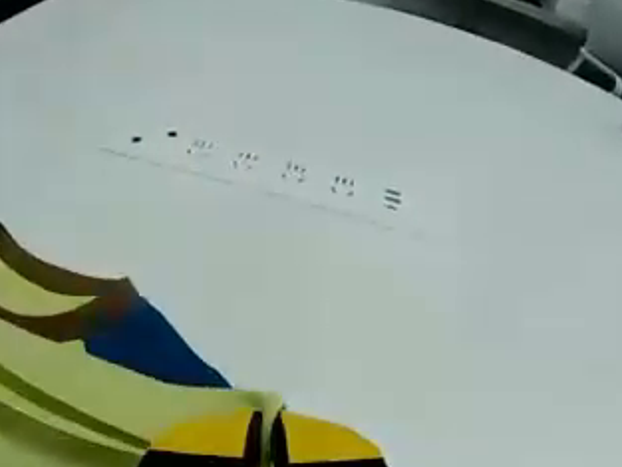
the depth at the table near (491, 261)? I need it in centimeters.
About 31 centimeters.
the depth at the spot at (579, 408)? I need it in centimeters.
About 23 centimeters.
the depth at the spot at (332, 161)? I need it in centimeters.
About 36 centimeters.
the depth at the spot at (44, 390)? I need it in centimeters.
About 15 centimeters.
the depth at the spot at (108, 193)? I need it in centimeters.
About 30 centimeters.
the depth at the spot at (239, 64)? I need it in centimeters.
About 47 centimeters.
